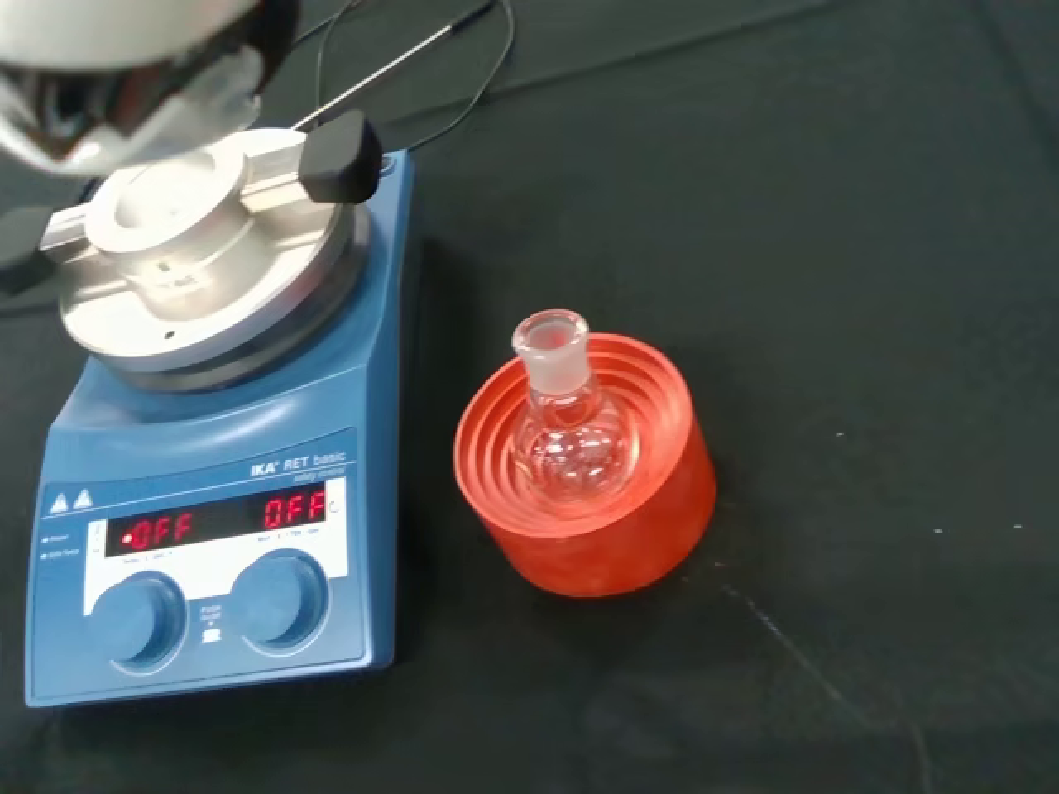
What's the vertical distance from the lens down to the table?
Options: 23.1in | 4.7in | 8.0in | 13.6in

13.6in

